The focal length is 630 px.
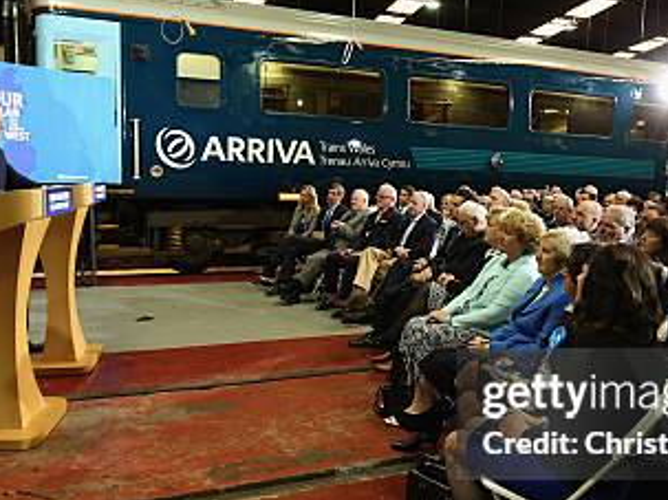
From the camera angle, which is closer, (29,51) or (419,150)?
(29,51)

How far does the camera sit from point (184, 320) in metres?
5.61

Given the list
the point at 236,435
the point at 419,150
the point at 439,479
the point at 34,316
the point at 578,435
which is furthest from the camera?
the point at 419,150

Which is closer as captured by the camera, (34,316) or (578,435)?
(578,435)

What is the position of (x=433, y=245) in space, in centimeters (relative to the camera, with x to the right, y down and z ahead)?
(87, -3, 551)

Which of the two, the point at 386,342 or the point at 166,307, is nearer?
the point at 386,342

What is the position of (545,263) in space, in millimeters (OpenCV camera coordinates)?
(1001, 64, 2980)

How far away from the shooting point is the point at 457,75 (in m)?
8.55

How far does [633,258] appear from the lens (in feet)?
6.54

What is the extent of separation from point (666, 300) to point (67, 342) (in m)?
3.64

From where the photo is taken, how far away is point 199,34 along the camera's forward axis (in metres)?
7.06

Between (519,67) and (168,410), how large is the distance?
732 cm

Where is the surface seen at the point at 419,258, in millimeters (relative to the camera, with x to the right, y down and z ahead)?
(738, 79, 5404)

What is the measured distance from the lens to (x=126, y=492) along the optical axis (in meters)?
2.66

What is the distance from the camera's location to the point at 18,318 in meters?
3.07

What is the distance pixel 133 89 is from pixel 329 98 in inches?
92.6

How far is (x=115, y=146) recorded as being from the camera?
6551mm

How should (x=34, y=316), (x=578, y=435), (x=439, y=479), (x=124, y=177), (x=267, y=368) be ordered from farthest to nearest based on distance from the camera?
1. (x=124, y=177)
2. (x=34, y=316)
3. (x=267, y=368)
4. (x=439, y=479)
5. (x=578, y=435)

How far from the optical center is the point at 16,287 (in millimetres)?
3000

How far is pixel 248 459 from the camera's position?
299 centimetres

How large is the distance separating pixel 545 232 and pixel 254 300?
12.9ft

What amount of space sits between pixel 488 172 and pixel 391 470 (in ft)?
21.6

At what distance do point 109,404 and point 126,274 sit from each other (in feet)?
14.9
